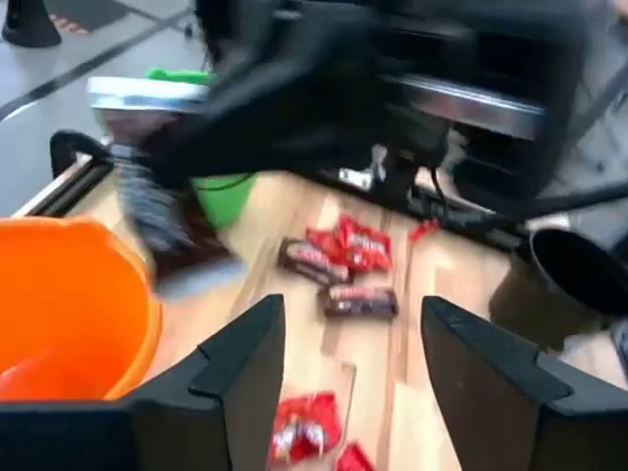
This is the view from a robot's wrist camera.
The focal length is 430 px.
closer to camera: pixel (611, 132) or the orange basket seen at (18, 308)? orange basket seen at (18, 308)
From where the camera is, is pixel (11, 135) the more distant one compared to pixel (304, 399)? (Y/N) Y
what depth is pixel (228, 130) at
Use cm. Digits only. 13.9
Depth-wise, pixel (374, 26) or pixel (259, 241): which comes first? pixel (374, 26)
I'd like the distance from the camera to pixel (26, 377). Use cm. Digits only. 33.6
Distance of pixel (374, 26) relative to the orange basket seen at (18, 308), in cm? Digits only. 33.4
